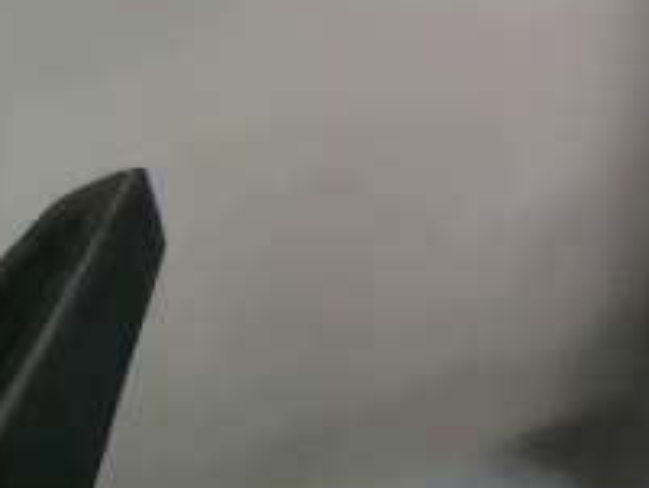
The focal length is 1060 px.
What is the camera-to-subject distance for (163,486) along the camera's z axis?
2.047 ft

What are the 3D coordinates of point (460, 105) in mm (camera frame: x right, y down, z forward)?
(58, -58, 440)

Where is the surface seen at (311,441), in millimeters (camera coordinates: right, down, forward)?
(-6, 121, 651)

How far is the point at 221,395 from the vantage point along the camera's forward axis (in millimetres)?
568

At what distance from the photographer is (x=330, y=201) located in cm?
46.3

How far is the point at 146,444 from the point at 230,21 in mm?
291

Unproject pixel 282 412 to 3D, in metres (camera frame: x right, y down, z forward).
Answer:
(-0.022, 0.095, 0.606)

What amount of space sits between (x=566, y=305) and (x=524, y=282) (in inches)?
2.23

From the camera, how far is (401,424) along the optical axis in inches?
26.72

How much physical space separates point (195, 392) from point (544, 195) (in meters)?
0.205

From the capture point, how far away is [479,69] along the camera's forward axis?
425mm

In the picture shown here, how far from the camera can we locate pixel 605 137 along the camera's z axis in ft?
1.629

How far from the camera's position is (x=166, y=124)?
0.391 meters

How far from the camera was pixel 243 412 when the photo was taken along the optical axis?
590 millimetres

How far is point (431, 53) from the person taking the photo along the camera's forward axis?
0.408m
